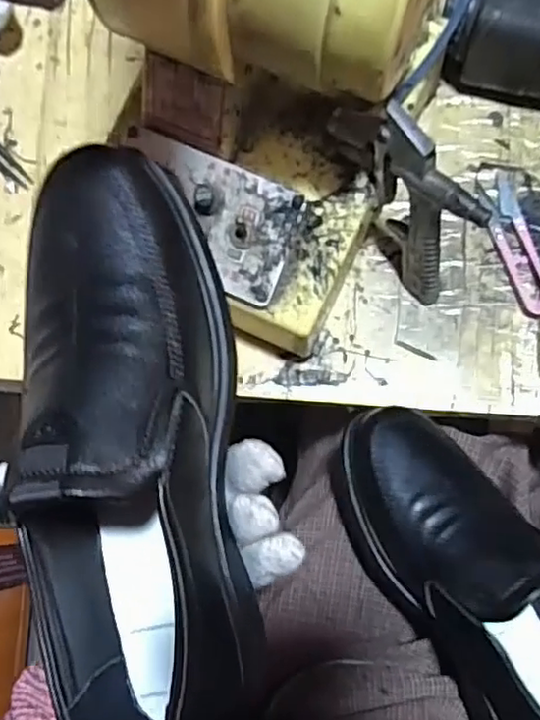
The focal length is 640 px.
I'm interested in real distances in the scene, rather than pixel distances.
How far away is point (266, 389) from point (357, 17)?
21.8cm

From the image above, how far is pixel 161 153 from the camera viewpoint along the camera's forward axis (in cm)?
41.1

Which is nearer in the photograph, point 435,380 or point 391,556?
point 391,556

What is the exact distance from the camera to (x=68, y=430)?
9.32 inches

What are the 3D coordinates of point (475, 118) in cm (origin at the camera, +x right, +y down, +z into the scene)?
(14.6, -15.9, 50.0)

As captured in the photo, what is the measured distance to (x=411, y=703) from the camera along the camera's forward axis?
1.231ft

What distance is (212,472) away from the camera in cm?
29.6

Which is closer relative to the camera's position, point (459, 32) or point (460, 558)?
point (460, 558)

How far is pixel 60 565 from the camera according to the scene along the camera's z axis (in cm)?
27.5

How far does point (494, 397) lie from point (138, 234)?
0.269 meters

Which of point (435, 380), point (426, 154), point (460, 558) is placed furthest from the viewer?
point (435, 380)

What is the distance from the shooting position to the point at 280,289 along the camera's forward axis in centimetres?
40.9

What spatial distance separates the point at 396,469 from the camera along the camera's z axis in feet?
1.289

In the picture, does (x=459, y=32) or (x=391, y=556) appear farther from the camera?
(x=459, y=32)

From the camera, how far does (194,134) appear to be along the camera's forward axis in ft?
1.373

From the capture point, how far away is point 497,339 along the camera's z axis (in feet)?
1.480

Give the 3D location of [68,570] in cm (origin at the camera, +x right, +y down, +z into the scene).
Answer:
(-9.1, 9.7, 27.9)

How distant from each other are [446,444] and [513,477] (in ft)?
0.367

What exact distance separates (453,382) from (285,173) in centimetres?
17.1

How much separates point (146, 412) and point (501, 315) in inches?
11.67

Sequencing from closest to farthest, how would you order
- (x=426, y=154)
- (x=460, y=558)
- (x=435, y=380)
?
1. (x=460, y=558)
2. (x=426, y=154)
3. (x=435, y=380)

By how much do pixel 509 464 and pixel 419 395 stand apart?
114mm

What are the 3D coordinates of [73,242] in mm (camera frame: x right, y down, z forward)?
(-81, -44, 287)
